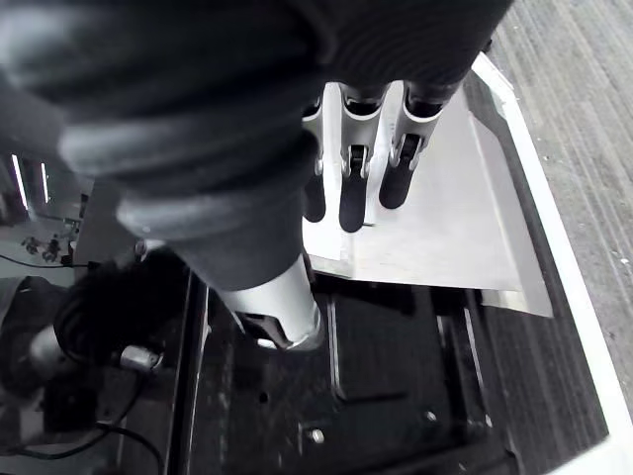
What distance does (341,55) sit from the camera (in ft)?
0.172

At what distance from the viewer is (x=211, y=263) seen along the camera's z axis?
66mm

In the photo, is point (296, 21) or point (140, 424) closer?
point (296, 21)

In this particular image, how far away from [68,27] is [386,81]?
5.3 cm

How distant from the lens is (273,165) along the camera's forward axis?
0.055 metres

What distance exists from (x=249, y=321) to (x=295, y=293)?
0.017 meters

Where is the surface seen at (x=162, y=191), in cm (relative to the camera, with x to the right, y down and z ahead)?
(-2.5, -1.0, 5.2)

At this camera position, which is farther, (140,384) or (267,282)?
(140,384)

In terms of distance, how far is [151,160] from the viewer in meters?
0.048

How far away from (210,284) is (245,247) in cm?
1.8

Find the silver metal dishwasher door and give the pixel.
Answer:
(445,223)

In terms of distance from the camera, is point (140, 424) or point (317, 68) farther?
point (140, 424)

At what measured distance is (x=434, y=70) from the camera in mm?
63

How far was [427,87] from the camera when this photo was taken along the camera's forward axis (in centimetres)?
9.7

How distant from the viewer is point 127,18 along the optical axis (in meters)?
0.036

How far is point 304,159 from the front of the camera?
0.061 m

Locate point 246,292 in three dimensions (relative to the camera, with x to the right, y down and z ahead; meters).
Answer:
(-0.016, 0.011, 0.077)

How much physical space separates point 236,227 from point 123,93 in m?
0.026
